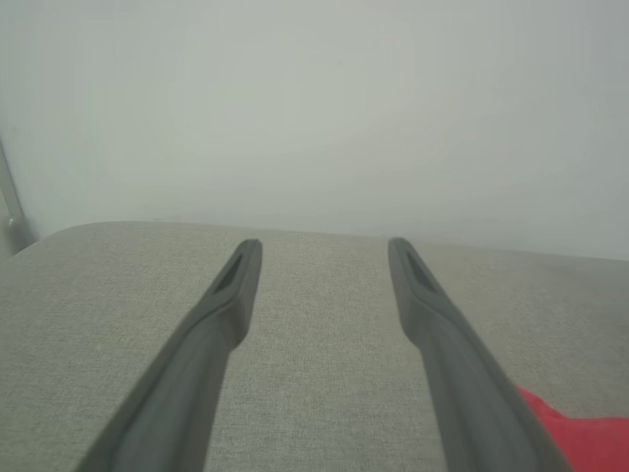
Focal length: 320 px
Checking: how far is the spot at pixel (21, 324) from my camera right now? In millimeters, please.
302 mm

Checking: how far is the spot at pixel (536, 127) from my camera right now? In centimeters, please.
61.0 cm

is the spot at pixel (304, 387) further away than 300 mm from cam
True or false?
false

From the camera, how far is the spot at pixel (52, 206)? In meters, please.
0.743 m

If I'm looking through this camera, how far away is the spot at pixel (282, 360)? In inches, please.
10.9 in

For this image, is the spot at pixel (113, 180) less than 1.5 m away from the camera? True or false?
true

